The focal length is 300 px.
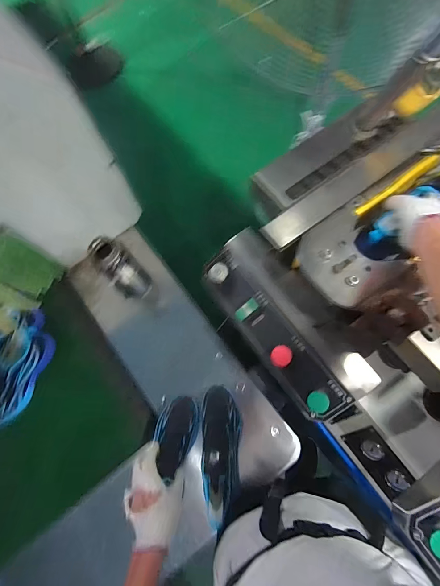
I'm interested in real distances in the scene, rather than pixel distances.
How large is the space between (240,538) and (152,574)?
0.15 meters

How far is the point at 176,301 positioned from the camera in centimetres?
83.6

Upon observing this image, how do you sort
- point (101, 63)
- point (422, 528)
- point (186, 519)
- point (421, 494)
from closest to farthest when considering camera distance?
point (422, 528) → point (421, 494) → point (186, 519) → point (101, 63)

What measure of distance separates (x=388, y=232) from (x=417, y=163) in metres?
0.21

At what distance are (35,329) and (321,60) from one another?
115.6cm

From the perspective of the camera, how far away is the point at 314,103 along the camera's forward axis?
3.490 ft

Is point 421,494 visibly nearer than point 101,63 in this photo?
Yes

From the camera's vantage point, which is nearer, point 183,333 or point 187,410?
point 187,410

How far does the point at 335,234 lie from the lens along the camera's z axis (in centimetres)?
56.8

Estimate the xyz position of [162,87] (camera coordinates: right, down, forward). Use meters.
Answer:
(-0.384, -1.368, 2.018)

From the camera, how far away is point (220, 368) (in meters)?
0.78

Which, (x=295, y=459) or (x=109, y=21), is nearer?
(x=295, y=459)

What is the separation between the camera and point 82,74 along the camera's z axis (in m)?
2.10

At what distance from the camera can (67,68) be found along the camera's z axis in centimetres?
204.6

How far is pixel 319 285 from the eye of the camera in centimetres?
55.9

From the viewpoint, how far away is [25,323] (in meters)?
0.81

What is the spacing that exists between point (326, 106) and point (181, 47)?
1.48m

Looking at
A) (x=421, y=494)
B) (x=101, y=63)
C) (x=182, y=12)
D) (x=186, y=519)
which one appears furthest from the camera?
(x=101, y=63)

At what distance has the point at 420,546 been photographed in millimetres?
453

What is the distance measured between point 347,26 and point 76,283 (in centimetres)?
103.1

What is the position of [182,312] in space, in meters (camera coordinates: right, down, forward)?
(-0.103, 0.054, 0.828)

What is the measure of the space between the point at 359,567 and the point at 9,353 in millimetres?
805

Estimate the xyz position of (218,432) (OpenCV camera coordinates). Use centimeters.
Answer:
(-0.3, 30.6, 66.3)
